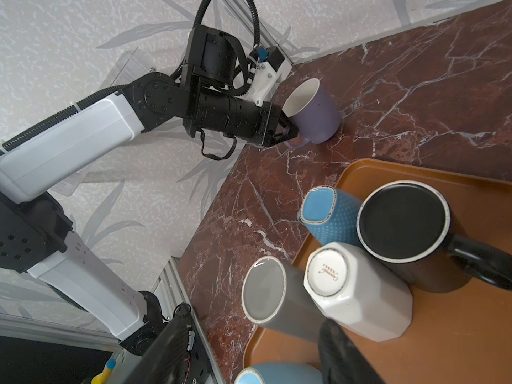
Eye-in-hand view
Which direction, left or right, in the camera's frame, would you tell someone to slide the handle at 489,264 so it sits level with the gripper side to side? left
If the camera pans right, will the black mug at 411,232 drift toward the middle of the frame? yes
Reading this image like a line of English text, which would you reach first, the black mug at 411,232 or the purple mug at 311,110? the purple mug
To focus on the handle instead of the purple mug at 311,110, should a photographer set the lens farther or nearer? nearer
With pixel x increasing to the right, is the image centre's x minus the orange tray at 482,345's x-coordinate positive or negative? negative
If the camera swivels sideways, in which direction, left or right, does the handle get centred before it is lost? right
